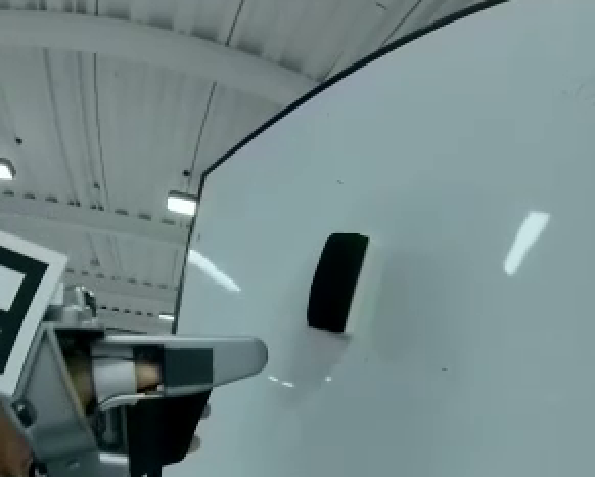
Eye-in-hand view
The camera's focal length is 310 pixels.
Input: When you look at this photo, can you tell me which of the two, the eraser @ (x=336, y=283) or pixel (x=291, y=252), is positioned farther away from the camera that took it?
Output: Pixel (x=291, y=252).
Input: Can you tell if pixel (x=76, y=252) is closer to the camera than pixel (x=275, y=95)? (Y/N)
Output: N.
Input: How far is it from pixel (x=546, y=248) over to pixel (x=144, y=275)? A rough figure will do.
Output: Around 447cm.
Input: How much is the distance from pixel (x=291, y=252) to the eraser @ (x=336, y=283)? A rough figure will do.
Output: Around 12cm.
Input: Figure out whether pixel (x=158, y=310) or pixel (x=80, y=207) is nearer the camera.
Output: Pixel (x=80, y=207).
Input: How far away does pixel (x=144, y=275) sit from the point where this was shot? A rough figure will do.
Output: Around 403cm.
Input: How far does the camera sit from pixel (x=546, y=248)? A rough figure will do.
Output: Around 22cm.
